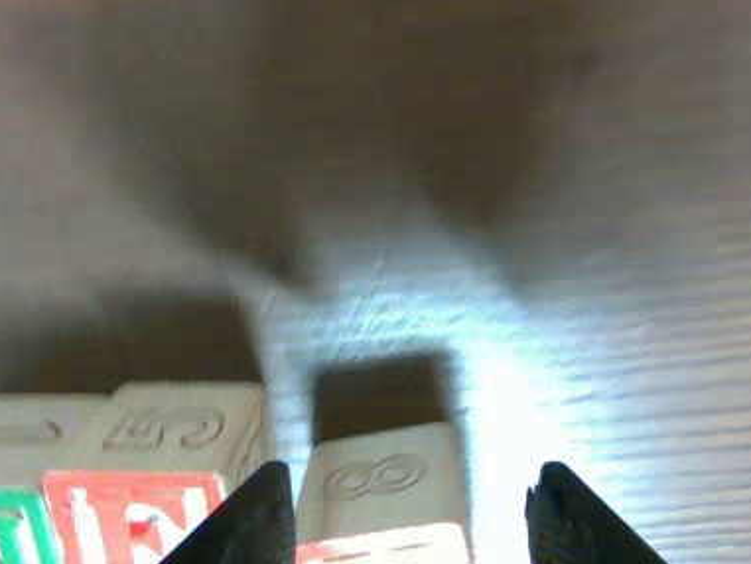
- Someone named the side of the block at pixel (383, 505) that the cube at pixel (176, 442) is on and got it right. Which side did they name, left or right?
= left
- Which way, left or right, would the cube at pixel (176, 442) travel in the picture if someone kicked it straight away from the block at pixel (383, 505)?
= left
